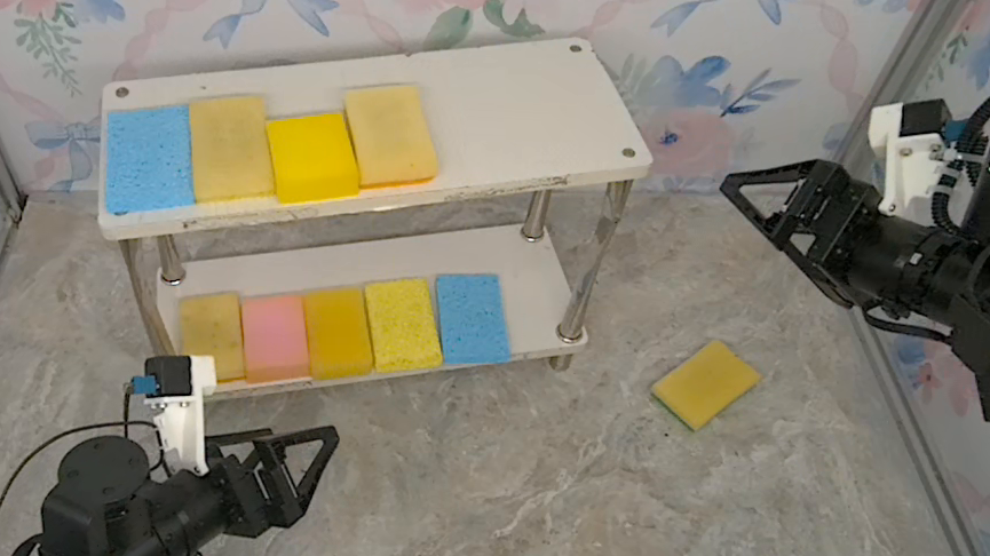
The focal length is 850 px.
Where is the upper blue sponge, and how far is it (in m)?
(470, 306), 1.015 m
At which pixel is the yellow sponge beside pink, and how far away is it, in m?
(404, 335), 0.986 m
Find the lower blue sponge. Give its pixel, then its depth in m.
(149, 150), 0.766 m
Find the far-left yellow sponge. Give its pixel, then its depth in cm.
(339, 341), 97.0 cm
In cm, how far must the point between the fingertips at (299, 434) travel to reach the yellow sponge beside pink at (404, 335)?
29.1
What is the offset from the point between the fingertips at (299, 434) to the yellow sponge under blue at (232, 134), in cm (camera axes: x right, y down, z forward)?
-6.4, -26.2, 5.0
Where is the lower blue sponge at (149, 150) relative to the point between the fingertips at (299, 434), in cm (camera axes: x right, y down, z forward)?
-13.8, -24.7, 4.4
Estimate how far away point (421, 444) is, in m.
0.986
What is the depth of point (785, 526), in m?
0.927
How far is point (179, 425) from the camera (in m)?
0.648
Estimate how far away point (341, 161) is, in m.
0.747
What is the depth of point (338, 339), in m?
0.975
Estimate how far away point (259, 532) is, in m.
0.629
